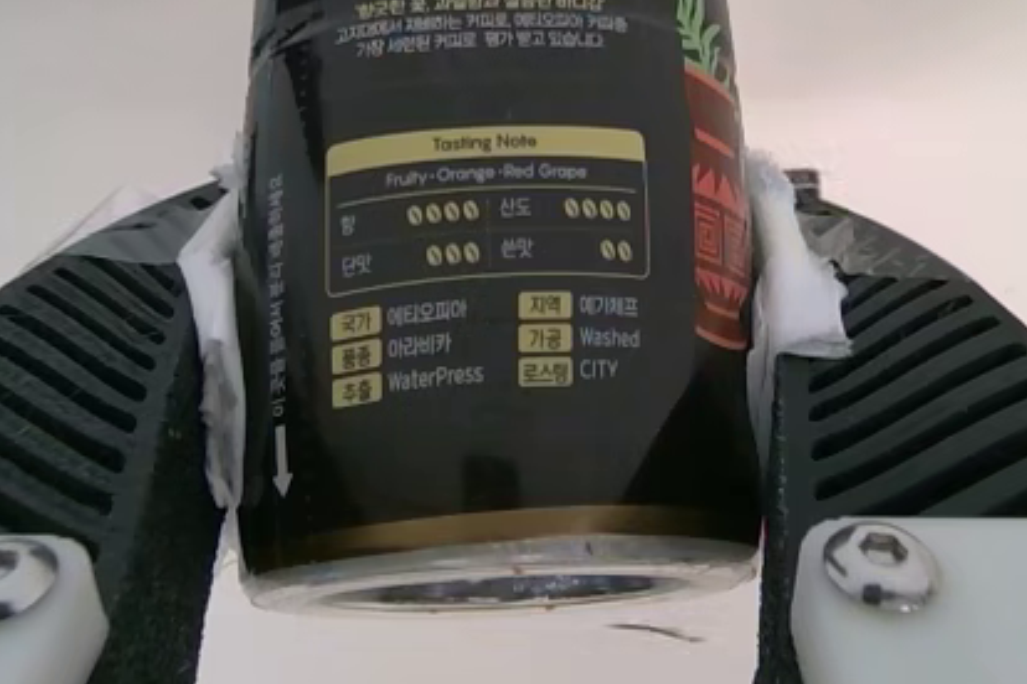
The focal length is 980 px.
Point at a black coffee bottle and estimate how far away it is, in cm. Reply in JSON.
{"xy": [494, 95], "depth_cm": 9.6}
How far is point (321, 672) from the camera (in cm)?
27.6
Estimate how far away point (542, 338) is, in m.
0.090
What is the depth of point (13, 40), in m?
0.326
